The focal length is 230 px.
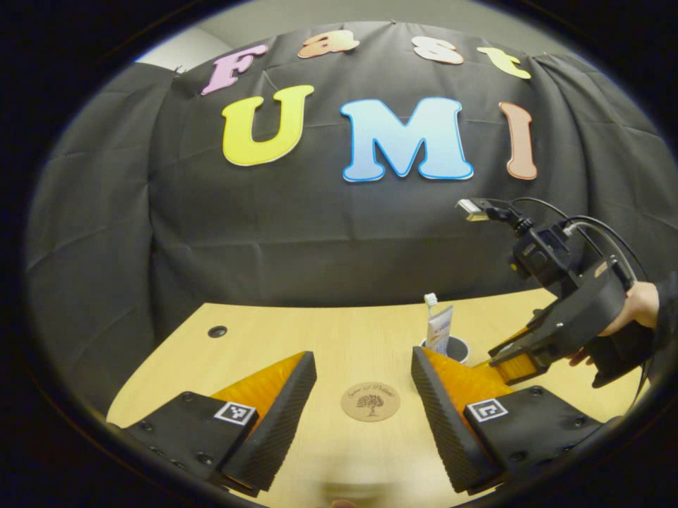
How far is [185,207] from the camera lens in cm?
67.8

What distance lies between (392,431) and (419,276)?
53.5 centimetres

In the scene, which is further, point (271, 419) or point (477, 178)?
point (477, 178)

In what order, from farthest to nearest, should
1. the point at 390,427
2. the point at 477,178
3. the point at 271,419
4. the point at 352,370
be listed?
1. the point at 477,178
2. the point at 352,370
3. the point at 390,427
4. the point at 271,419

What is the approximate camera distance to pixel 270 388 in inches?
3.78

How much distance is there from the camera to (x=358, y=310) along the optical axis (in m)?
0.63

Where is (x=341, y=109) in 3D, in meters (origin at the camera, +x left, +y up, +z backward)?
(0.006, 0.500, -0.561)

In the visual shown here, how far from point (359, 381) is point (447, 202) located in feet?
1.94

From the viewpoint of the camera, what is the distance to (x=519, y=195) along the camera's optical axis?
1.884 ft

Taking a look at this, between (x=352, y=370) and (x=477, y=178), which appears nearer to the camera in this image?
(x=352, y=370)

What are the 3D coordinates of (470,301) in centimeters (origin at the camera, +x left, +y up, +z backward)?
(-39.4, -16.2, -58.5)

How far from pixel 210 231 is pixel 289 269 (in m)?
0.33

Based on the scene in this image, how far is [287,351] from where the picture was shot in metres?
0.47

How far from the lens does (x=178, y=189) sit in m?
0.66

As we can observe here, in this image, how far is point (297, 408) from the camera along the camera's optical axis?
96 millimetres

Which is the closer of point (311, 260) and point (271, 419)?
point (271, 419)

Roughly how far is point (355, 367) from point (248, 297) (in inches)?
20.27

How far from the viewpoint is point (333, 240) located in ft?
2.23

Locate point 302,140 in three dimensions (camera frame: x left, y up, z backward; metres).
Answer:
(0.118, 0.391, -0.603)

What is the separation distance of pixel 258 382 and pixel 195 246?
2.600 feet

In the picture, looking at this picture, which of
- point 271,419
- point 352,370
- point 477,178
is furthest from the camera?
point 477,178

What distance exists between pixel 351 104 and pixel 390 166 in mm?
264

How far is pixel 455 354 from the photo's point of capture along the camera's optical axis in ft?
1.08
